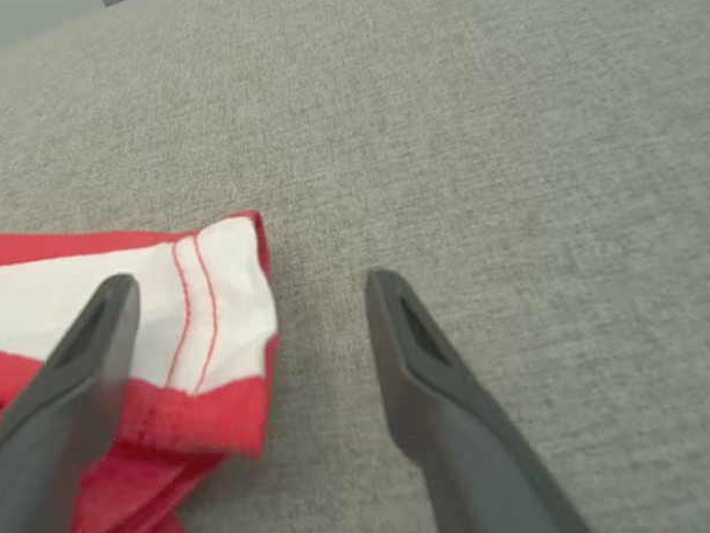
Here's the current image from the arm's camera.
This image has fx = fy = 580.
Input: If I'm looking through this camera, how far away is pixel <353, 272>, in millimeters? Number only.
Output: 141
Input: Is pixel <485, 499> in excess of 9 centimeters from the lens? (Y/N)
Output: N.
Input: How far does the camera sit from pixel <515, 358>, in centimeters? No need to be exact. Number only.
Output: 12
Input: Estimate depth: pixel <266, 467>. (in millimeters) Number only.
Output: 117
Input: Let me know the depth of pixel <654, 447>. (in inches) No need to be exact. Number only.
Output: 4
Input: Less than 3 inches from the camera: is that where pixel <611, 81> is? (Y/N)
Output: N.
